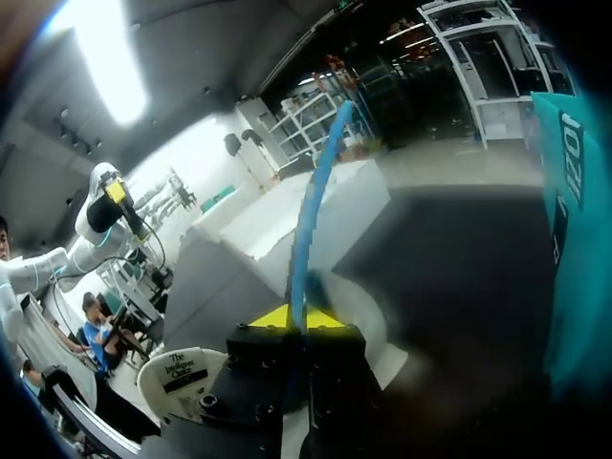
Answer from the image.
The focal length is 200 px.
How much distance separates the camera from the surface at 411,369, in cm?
13.1
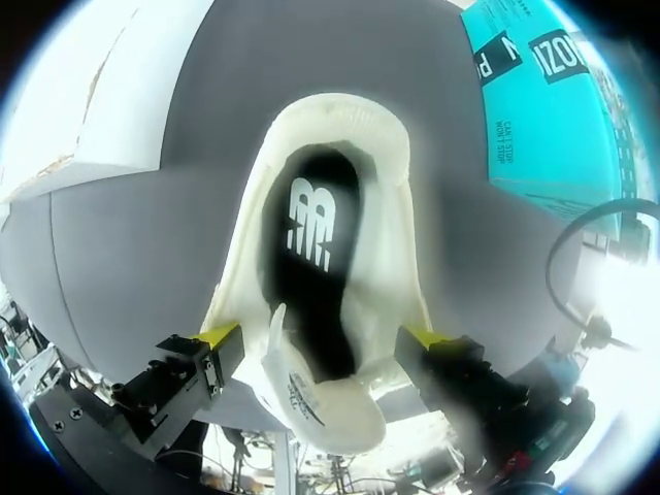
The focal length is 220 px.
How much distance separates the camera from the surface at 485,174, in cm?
18.1
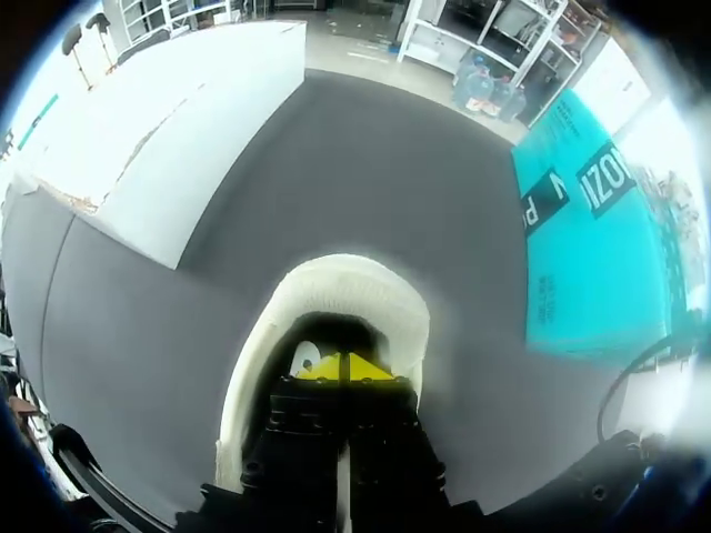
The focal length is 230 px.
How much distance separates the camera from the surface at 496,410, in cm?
15.8
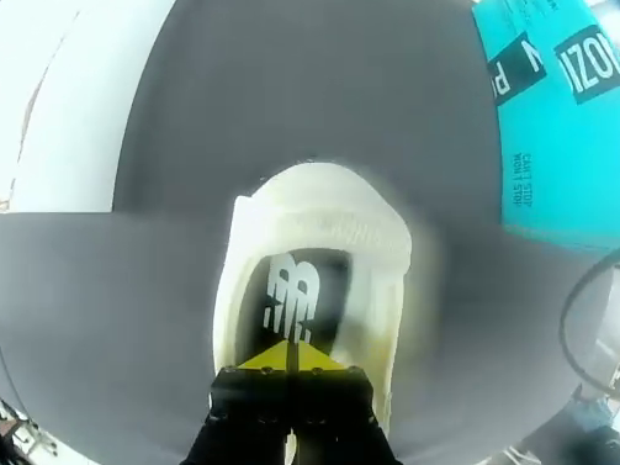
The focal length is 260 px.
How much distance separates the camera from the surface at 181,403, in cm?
16.9
